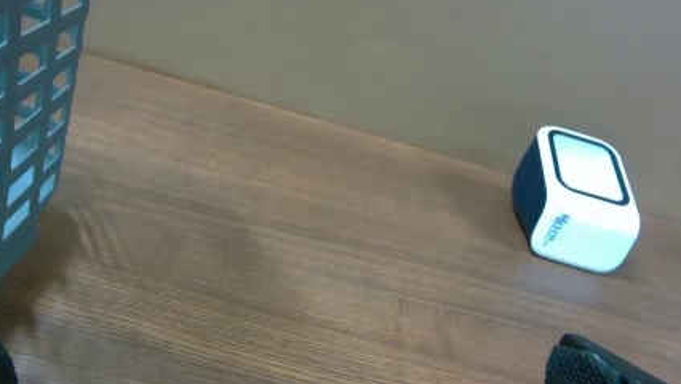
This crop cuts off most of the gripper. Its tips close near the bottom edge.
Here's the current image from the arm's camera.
Straight-line range from the fingertips to the white barcode scanner: 44.3 cm.
